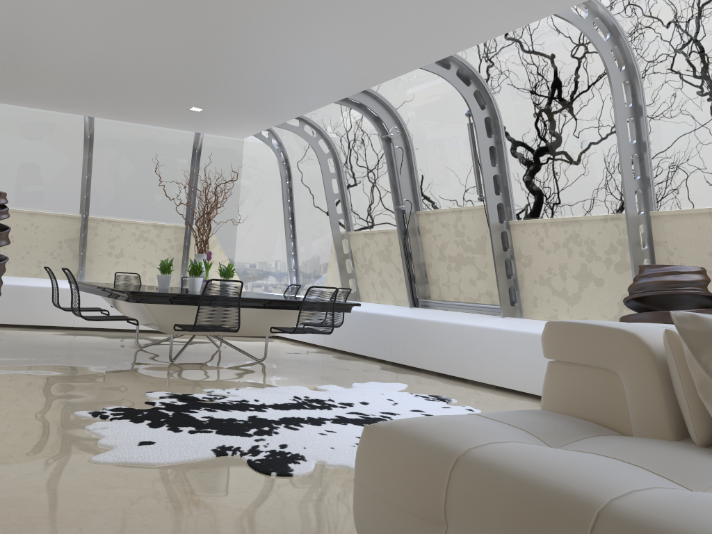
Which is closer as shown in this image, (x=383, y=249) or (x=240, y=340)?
(x=383, y=249)

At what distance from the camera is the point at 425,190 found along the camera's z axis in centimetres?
751

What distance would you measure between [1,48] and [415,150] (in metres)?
4.43

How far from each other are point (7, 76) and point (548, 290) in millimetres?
6081

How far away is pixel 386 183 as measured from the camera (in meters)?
8.13

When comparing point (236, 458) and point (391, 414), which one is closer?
point (236, 458)

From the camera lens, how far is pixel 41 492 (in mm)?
2503

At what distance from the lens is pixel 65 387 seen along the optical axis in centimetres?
473

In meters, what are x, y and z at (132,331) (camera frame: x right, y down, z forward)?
(-3.51, 1.01, 9.67)

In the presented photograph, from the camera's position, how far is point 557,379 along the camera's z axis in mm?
2567

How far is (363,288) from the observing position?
899cm

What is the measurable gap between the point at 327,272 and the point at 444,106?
376cm

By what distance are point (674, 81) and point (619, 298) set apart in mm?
1890

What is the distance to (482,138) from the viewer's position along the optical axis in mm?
6267

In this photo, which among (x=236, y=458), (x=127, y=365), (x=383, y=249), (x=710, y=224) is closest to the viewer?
(x=236, y=458)

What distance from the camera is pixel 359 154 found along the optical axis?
27.7 ft

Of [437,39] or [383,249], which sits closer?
[437,39]

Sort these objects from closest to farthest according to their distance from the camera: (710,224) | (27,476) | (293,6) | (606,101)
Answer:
(27,476)
(293,6)
(710,224)
(606,101)

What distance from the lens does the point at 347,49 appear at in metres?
5.15

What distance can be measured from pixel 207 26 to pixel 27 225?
5804mm

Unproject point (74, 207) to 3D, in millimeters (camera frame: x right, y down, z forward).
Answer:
(-4270, -902, 9361)

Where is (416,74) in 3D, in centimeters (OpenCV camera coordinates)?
(65, -205, 654)

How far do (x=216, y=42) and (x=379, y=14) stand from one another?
5.05 feet
